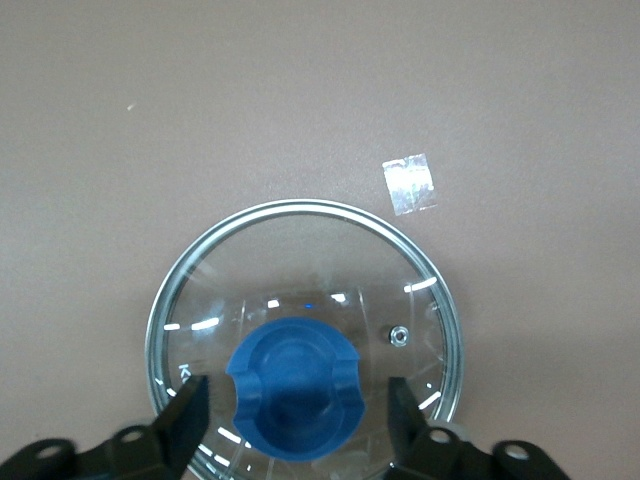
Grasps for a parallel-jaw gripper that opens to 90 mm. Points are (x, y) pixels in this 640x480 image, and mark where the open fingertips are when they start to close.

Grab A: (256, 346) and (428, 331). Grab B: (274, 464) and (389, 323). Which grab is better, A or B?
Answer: B

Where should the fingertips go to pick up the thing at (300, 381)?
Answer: [[215, 351], [384, 388]]

